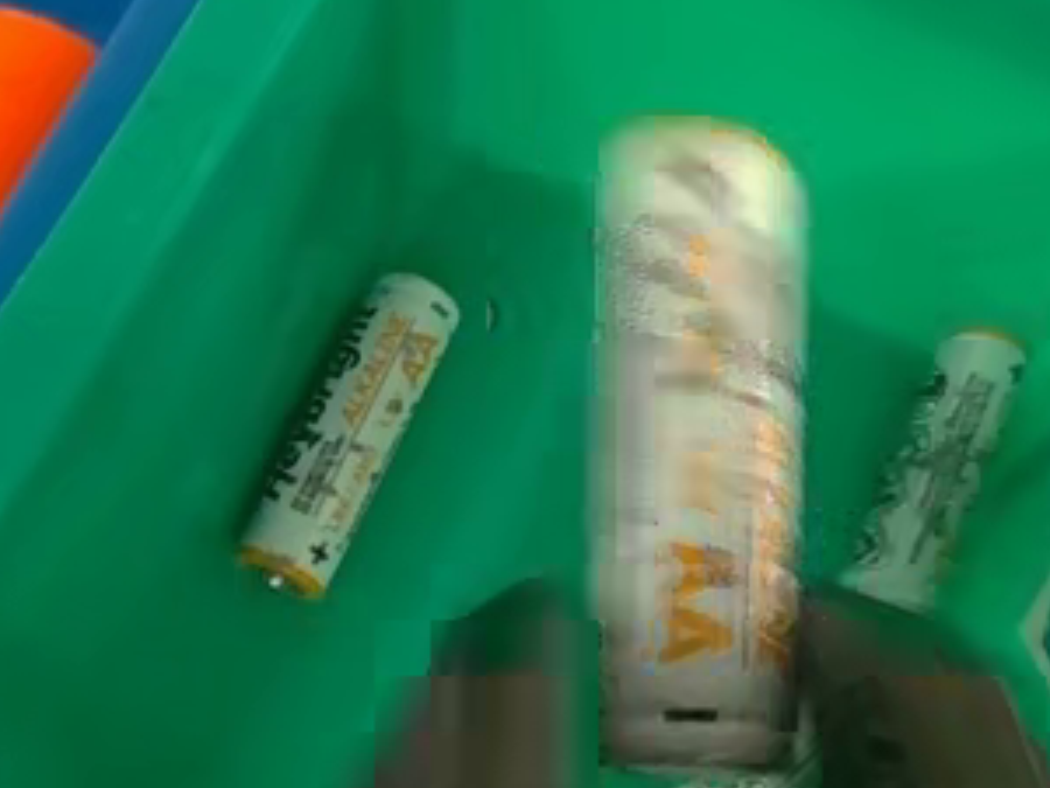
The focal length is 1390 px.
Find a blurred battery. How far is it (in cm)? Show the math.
Pixel: (701, 404)
Edges: (593, 441), (803, 445)
Apparent span = √((803 − 593)² + (445 − 441)²) = 210 px
Real span ≈ 1.6 cm
Depth = focal length × real span / apparent span = 1390 × 1.6 / 210 = 10.6 cm
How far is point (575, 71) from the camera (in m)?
0.19
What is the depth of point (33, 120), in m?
0.19
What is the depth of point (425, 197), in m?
0.22
